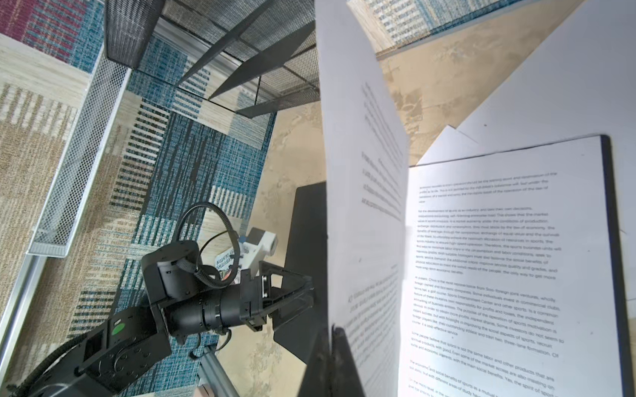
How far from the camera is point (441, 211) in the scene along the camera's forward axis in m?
0.323

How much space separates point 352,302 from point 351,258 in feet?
0.055

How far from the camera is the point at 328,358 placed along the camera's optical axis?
3.02 inches

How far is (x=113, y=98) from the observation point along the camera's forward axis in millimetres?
548

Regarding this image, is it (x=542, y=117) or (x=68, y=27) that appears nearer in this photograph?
(x=542, y=117)

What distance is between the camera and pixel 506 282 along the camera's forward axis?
0.839 feet

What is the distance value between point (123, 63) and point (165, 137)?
184 millimetres

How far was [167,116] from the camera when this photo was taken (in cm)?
66.2

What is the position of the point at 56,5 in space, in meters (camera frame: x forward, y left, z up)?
(0.531, 0.511, 0.355)

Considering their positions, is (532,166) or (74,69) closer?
(532,166)

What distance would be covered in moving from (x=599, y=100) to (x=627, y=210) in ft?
0.341

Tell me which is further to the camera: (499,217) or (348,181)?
(499,217)

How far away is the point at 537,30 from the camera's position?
0.290 m

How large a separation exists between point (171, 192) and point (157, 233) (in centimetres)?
10.1

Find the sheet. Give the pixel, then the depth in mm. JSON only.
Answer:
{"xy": [363, 174], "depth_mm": 111}

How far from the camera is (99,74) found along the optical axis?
1.758 ft

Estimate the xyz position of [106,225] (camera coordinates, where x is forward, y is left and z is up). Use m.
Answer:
(0.608, 0.482, -0.058)

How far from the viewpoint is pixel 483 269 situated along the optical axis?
0.898 feet
